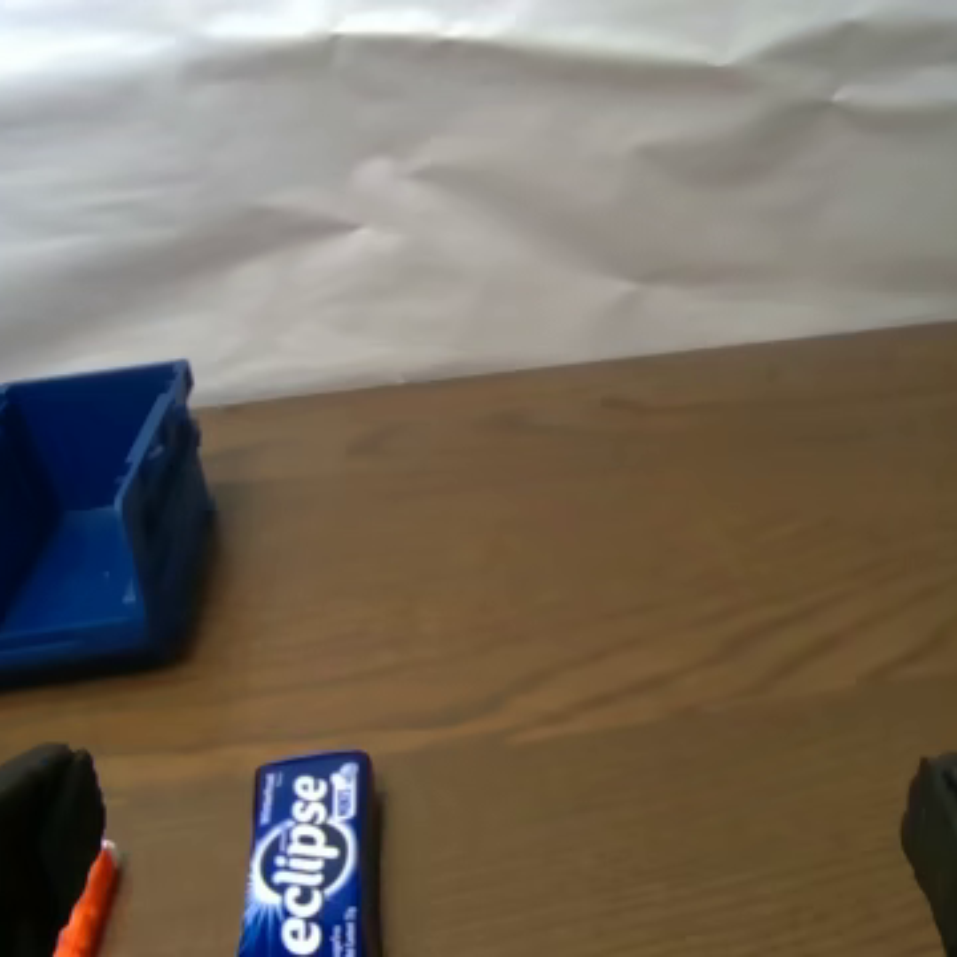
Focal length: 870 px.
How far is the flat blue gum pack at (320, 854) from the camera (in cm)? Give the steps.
Actual size ≈ 3.5 cm
Edge pixels: (253, 854), (370, 854)
Size in the image = 370 - 253 = 117 px
Distance = focal length × actual size / size in the image = 870 × 3.5 / 117 = 26.0 cm
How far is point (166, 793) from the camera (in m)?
0.315
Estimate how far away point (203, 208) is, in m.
0.535
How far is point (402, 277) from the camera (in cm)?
57.7
